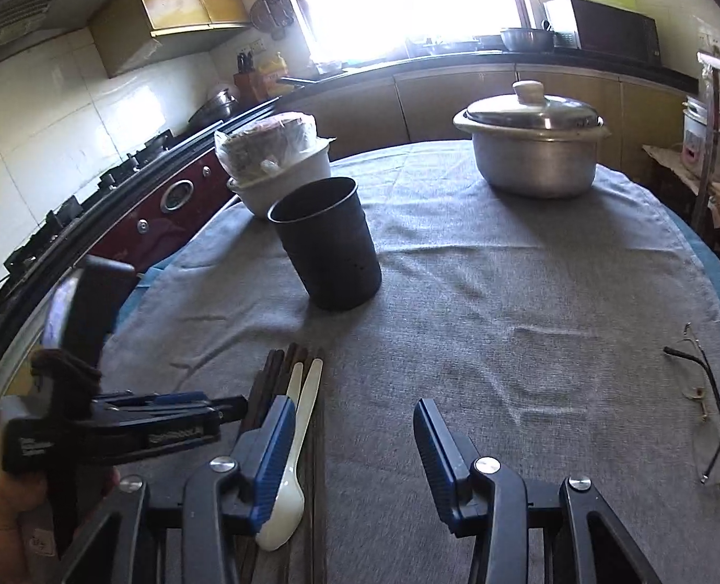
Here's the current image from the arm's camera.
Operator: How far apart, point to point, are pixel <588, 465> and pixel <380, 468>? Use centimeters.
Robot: 13.6 centimeters
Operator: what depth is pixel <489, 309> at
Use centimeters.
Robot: 25.4 centimeters
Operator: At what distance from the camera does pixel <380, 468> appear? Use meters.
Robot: 0.181 meters
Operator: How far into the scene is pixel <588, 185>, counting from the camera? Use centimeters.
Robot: 32.8 centimeters
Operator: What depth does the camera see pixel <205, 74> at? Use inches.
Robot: 52.3 inches
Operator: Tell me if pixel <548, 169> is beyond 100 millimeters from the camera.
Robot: yes
